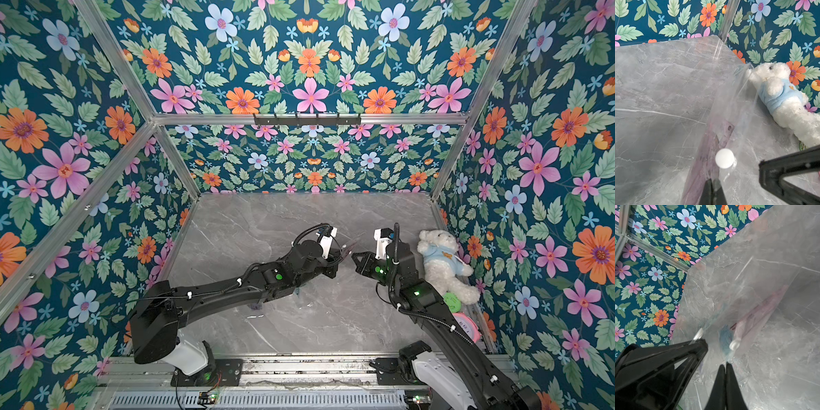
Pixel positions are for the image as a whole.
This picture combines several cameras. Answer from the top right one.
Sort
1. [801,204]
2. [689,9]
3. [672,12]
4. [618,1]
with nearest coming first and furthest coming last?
[801,204], [618,1], [672,12], [689,9]

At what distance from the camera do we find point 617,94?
34.1cm

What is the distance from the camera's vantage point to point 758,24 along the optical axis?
0.574 metres

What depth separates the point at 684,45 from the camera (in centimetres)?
54.7

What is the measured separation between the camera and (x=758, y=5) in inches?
21.59

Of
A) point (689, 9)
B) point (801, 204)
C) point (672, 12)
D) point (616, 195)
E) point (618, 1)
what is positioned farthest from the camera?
point (689, 9)

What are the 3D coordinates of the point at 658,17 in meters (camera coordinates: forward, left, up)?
(0.482, 0.202, 0.271)

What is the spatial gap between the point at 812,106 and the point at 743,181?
15.32 inches

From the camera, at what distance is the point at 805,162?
86 mm

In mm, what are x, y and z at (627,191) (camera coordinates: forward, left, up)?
(237, 159, -148)

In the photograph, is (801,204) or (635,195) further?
(635,195)

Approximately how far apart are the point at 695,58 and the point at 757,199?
1.453ft

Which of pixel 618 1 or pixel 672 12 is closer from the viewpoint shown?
pixel 618 1

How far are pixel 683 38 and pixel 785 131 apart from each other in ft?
1.628

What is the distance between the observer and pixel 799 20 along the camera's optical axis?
46.7 cm

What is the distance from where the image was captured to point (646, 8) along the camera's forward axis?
44.0cm

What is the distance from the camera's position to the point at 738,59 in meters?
0.605

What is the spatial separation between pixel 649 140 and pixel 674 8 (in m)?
0.431

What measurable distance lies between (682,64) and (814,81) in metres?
0.461

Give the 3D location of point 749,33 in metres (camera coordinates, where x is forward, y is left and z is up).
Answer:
(0.618, -0.138, 0.280)

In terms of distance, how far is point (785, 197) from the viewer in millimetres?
91

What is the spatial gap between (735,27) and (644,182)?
657 mm

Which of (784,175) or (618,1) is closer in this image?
(784,175)
